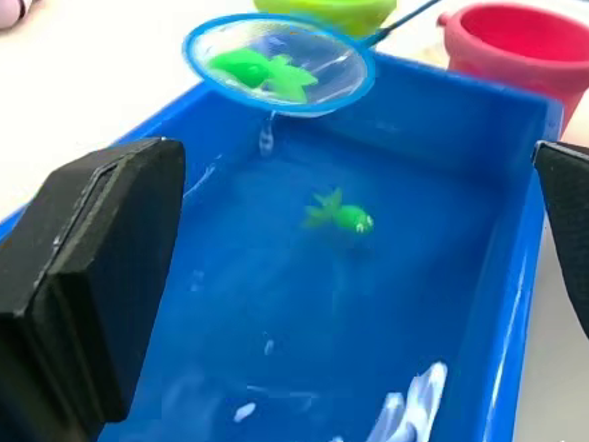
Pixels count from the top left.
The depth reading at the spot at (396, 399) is 0.206 metres.
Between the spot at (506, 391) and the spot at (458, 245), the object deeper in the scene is the spot at (458, 245).
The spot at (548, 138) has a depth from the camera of 0.254 metres.
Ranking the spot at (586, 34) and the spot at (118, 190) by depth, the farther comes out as the spot at (586, 34).
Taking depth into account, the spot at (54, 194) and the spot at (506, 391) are 0.135 metres apart.
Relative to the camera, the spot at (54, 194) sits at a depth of 0.068 metres.
